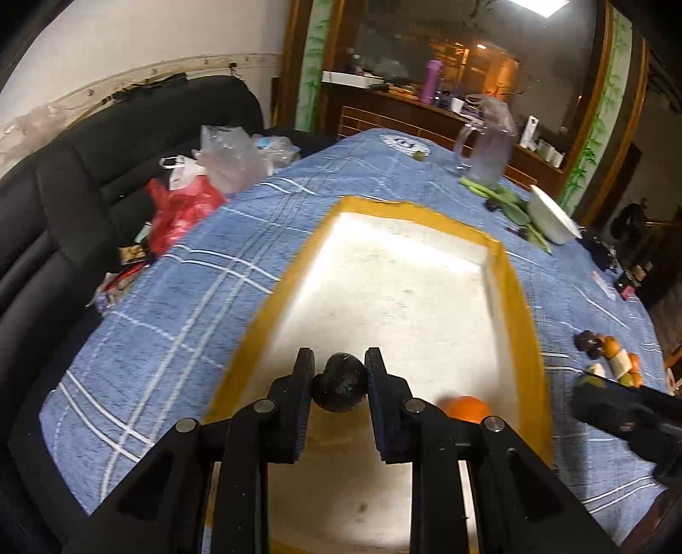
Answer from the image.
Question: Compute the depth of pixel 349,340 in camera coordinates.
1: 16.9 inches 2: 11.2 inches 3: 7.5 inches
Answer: 3

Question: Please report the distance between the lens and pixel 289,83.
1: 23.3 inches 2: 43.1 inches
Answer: 2

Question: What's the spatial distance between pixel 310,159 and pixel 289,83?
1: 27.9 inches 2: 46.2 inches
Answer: 2

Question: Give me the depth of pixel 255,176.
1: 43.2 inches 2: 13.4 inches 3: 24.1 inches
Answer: 3

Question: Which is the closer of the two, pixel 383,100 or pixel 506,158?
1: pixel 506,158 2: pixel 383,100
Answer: 1

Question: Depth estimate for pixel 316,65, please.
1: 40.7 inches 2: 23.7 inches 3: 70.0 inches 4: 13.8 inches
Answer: 1

